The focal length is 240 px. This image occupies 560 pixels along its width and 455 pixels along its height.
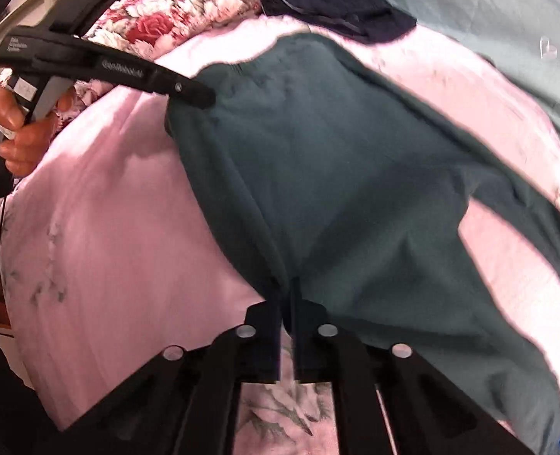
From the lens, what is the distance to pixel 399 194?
138mm

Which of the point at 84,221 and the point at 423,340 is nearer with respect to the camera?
the point at 423,340

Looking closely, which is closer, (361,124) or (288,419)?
(288,419)

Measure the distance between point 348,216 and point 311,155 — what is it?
50 millimetres

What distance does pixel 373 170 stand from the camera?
0.15 m

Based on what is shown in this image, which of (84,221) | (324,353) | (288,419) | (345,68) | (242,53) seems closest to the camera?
(324,353)

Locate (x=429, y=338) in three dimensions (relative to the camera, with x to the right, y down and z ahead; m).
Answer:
(0.087, 0.066, 0.108)

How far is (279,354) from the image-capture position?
7.2 cm

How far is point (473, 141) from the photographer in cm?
16.1

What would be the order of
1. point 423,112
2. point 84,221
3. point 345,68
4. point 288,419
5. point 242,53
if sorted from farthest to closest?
point 242,53 > point 345,68 > point 423,112 > point 84,221 > point 288,419

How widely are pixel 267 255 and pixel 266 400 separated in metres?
0.08

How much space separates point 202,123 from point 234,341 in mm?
145

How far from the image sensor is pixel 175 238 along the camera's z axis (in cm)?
13.9

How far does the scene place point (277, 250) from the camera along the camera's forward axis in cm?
12.8

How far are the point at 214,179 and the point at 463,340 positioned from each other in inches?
7.51

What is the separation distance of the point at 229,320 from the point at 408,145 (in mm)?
184

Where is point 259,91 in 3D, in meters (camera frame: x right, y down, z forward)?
(-0.018, -0.114, 0.175)

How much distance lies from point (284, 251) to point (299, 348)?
0.210 feet

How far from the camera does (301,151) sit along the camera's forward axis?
0.510 ft

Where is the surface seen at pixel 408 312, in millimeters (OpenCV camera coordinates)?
(73, 49, 115)

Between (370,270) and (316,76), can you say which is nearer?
(370,270)

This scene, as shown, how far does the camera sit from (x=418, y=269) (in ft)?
0.40

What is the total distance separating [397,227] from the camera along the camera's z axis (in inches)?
4.97
